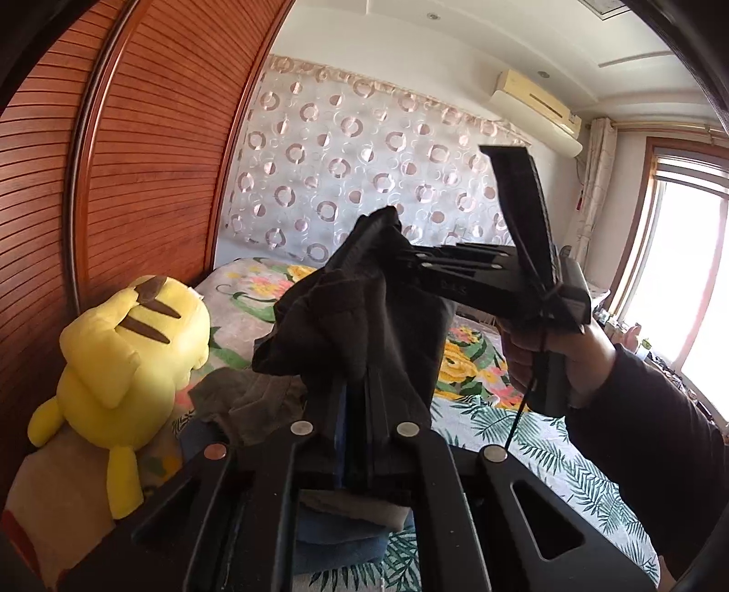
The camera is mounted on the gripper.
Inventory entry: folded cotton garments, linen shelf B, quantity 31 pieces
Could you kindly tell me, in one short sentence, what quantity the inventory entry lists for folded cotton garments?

The entry lists 31 pieces.

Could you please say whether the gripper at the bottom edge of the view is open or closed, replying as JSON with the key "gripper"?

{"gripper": "closed"}

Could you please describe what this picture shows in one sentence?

In a bedroom, a dark piece of cloth is held up over a bed with patterned bedding, with a hand-held gripper on the right, folded fabric below and a yellow plush toy on the left.

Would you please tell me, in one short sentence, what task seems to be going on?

Someone seems to be handling or folding laundry on a bed using grippers.

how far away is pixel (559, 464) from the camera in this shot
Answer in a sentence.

From the viewpoint of this photo, pixel (559, 464) is 29.1 centimeters away.

